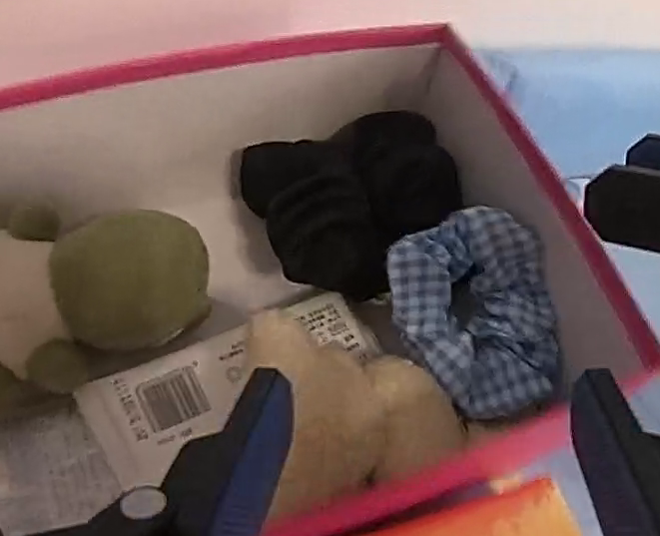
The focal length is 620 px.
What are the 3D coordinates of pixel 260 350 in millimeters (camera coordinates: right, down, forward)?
(-23, 27, 201)

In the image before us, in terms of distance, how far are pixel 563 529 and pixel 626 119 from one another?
0.975 ft

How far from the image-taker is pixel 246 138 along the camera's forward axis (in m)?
0.276

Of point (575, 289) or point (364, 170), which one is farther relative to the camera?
point (364, 170)

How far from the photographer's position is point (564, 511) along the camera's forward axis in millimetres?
178

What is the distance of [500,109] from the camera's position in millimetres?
240

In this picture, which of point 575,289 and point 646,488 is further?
point 575,289

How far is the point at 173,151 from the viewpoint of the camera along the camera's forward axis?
267 millimetres

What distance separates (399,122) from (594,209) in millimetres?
149

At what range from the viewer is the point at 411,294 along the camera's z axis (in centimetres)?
23.1

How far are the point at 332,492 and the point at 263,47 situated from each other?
17.2 centimetres

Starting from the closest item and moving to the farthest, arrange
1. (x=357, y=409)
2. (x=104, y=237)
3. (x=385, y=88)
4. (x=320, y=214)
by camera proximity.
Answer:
1. (x=357, y=409)
2. (x=104, y=237)
3. (x=320, y=214)
4. (x=385, y=88)

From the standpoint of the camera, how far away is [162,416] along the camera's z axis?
22.1 centimetres

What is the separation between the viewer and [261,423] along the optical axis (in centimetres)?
10.3

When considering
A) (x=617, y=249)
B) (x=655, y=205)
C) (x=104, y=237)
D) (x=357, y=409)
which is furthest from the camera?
(x=617, y=249)

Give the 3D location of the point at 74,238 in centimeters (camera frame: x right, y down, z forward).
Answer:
(-9.9, -1.0, 22.3)

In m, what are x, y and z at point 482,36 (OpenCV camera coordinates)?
(0.086, -0.135, 0.332)

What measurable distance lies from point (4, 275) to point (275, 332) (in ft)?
0.360

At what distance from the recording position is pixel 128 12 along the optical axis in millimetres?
263

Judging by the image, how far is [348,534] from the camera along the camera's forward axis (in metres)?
0.175

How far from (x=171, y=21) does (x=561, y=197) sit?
0.648 feet

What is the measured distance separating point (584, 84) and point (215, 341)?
0.269m

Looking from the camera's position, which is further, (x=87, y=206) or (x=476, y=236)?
(x=87, y=206)
